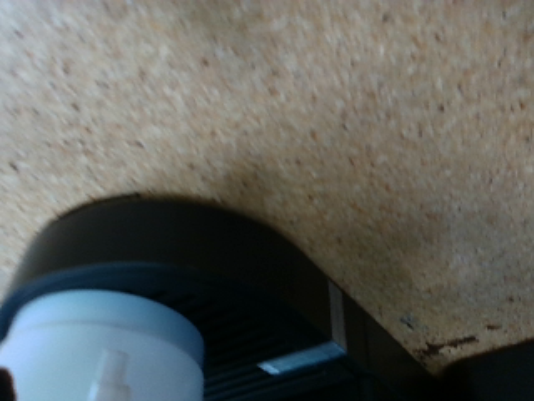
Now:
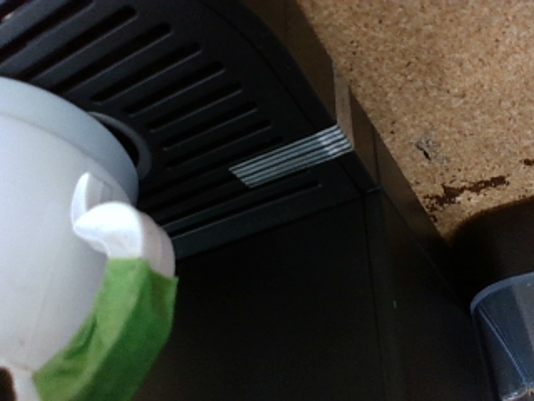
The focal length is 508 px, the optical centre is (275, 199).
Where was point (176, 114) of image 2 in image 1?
[220, 339]
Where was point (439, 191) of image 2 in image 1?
[424, 347]
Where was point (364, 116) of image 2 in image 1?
[357, 306]
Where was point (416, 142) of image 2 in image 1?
[400, 318]
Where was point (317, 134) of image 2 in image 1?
[318, 345]
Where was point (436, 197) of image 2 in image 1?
[423, 351]
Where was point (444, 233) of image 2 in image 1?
[435, 372]
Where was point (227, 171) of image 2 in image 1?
[256, 366]
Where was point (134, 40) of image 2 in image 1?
[193, 307]
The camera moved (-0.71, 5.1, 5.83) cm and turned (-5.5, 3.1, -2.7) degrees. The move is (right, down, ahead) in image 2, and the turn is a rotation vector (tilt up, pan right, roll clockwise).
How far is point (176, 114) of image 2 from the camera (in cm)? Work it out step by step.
Match in image 1: (220, 339)
Lens distortion: small
With the camera's turn undone = (220, 339) rotated by (5.5, -3.1, 2.7) degrees = (188, 285)
Shift in y = 285 - 114 = 171 px
Pixels from centre = 285 - 199 = 86 px
Depth = (focal length * move down - pixels from centre * move ahead) / shift = (508 * 5.1 - 86 * 5.83) / 171 = (2590.8 - 501.38) / 171 = 2089.42 / 171 = 12.2 cm
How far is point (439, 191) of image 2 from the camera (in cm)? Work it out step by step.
Match in image 1: (424, 347)
Lens distortion: small
With the camera's turn undone = (424, 347) rotated by (5.5, -3.1, 2.7) degrees = (386, 300)
Shift in y = 300 - 191 = 109 px
Pixels from centre = 300 - 199 = 101 px
Depth = (focal length * move down - pixels from centre * move ahead) / shift = (508 * 5.1 - 101 * 5.83) / 109 = (2590.8 - 588.83) / 109 = 2001.97 / 109 = 18.4 cm
